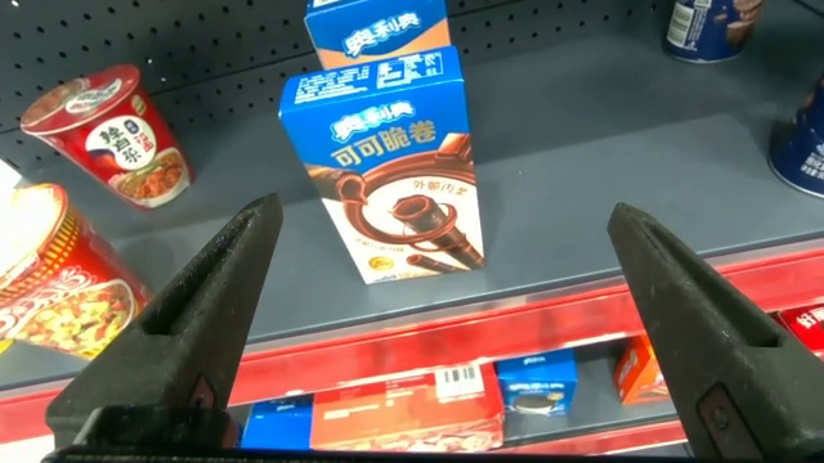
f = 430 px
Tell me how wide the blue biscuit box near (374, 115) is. About 0.082 m across.
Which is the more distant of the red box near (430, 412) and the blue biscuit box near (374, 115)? That's the red box.
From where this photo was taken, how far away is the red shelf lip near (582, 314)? About 0.283 m.
